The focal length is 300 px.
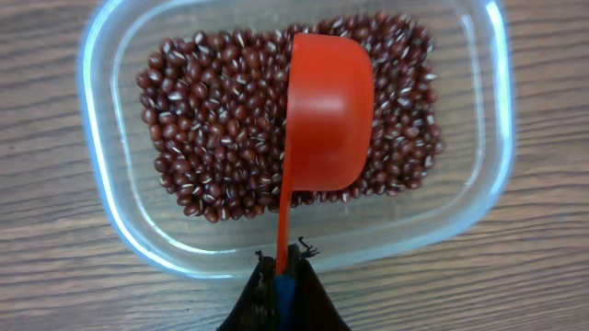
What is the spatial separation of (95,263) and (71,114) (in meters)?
0.088

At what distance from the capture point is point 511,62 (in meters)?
0.191

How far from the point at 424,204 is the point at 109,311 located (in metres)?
0.207

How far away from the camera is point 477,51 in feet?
0.617

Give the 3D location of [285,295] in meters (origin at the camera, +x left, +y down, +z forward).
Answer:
(0.002, 0.032, 0.072)

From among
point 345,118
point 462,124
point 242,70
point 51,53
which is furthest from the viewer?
point 462,124

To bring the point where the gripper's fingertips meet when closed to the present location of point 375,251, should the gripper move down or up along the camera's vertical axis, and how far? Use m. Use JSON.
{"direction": "down", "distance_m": 0.021}

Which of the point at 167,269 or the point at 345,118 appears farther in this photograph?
the point at 167,269

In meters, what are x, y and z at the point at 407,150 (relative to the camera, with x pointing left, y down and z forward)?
(-0.056, -0.007, 0.145)

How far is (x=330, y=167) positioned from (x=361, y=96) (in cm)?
2.5

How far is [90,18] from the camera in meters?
0.165

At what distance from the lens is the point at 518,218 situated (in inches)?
7.89

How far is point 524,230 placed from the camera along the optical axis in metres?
0.201

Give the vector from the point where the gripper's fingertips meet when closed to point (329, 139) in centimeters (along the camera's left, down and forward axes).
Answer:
(-1.2, -4.3, 0.1)

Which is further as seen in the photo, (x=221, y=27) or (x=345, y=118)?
(x=221, y=27)

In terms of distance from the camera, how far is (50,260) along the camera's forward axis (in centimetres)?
17.4

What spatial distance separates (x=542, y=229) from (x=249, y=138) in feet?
0.685

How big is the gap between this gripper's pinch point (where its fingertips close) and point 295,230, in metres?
0.092

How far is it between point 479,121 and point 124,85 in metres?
0.219

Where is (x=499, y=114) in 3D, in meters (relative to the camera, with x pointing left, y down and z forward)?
(-0.135, -0.032, 0.193)

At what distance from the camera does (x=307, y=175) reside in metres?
0.104

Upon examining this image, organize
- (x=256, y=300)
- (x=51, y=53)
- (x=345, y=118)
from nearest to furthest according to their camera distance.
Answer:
(x=256, y=300)
(x=345, y=118)
(x=51, y=53)

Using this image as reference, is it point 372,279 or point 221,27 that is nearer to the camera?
point 221,27

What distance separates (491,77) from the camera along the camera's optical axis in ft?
0.625

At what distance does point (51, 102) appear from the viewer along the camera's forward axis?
167 mm

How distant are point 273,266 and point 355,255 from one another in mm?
121

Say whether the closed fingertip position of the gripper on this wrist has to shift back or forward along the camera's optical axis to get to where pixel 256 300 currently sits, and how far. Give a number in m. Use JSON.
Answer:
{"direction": "back", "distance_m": 0.030}
